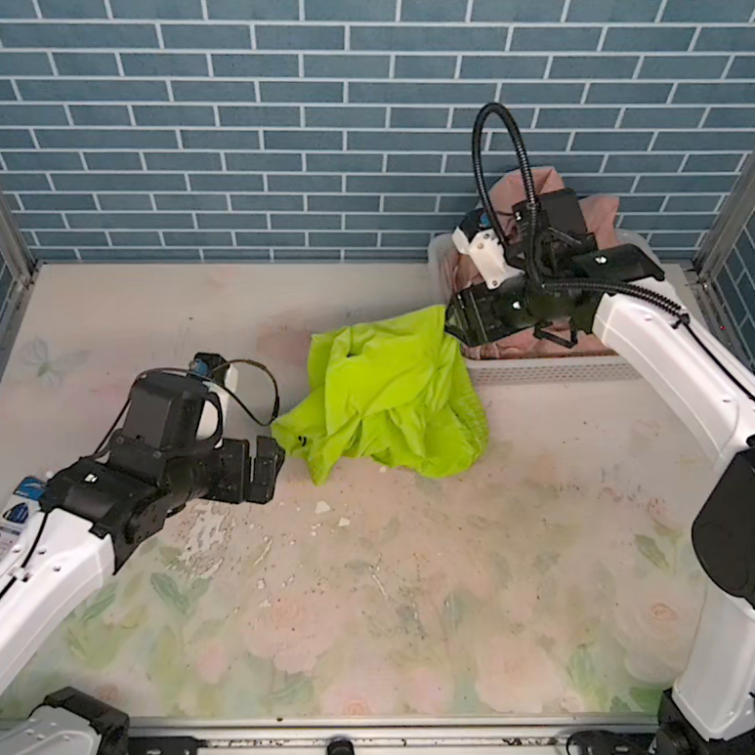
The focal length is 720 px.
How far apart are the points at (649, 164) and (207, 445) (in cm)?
84.1
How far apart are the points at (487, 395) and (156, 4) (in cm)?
70.1
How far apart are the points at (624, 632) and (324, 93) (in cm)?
80.7
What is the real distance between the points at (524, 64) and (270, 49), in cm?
35.1
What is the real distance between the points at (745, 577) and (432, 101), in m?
0.755
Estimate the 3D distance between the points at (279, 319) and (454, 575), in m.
0.491
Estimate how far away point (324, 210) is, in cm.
120.8
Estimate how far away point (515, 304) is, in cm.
77.2
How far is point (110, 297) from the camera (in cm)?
123.0
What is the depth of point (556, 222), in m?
0.706
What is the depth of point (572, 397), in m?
1.071
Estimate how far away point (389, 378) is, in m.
0.832
